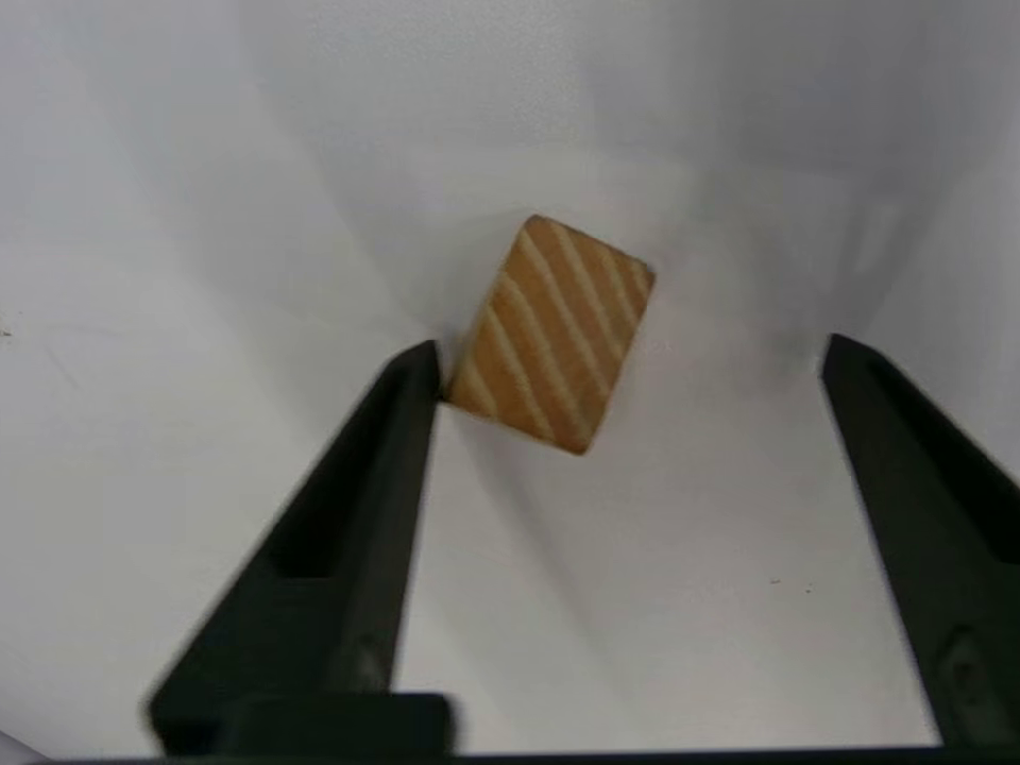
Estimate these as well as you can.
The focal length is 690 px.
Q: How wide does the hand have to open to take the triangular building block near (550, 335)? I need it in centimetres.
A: Approx. 2.6 centimeters.
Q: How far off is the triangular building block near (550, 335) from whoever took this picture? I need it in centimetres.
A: Approx. 12.0 centimeters.
